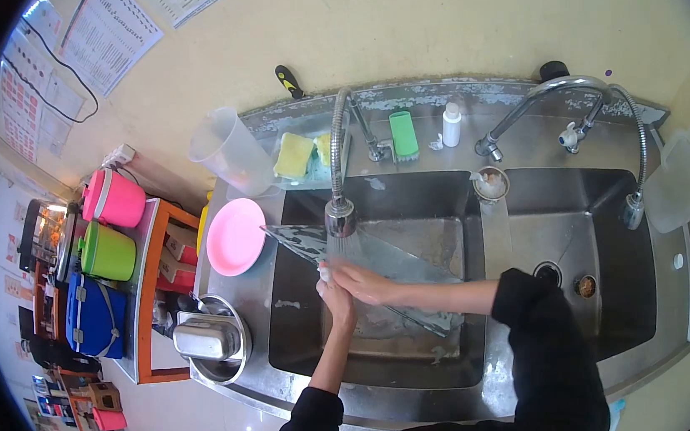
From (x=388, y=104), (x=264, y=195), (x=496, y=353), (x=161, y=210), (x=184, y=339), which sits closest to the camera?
(x=496, y=353)

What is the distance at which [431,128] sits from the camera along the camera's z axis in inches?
22.82

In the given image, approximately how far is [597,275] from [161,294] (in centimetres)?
257.2

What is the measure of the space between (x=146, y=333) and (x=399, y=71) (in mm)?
1283

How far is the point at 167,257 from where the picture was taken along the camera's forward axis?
120.5 centimetres

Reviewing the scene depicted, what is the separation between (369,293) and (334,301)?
6.7 cm

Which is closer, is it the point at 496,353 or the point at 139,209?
the point at 496,353

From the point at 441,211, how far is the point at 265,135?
593 millimetres

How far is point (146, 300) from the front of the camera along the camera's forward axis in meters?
0.779

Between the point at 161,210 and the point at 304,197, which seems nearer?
the point at 304,197

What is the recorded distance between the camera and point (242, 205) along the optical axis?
2.056ft

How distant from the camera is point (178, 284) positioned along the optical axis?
1.196 m

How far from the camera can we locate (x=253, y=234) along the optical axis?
593mm

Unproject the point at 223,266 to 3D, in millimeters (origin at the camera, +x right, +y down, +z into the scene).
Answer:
(-312, 129, 595)

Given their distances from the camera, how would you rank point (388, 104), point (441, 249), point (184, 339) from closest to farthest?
point (184, 339)
point (388, 104)
point (441, 249)

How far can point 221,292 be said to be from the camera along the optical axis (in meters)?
0.592

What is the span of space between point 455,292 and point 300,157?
462mm

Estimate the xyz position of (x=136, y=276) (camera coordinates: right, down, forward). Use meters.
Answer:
(-0.892, 0.261, 0.798)

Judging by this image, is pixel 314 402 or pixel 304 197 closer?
pixel 314 402

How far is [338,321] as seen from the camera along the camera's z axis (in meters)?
0.386

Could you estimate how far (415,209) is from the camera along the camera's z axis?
82.2cm

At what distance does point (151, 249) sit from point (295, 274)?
71.9 centimetres

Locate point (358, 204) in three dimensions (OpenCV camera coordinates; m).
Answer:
(0.047, -0.037, 0.884)
